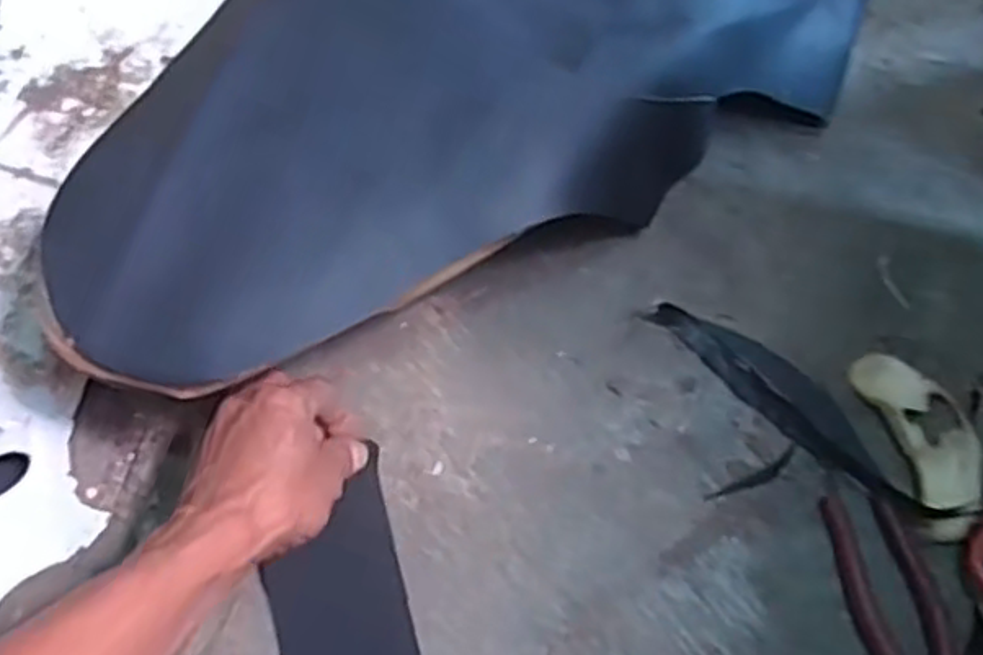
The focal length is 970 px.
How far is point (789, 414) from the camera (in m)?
0.594
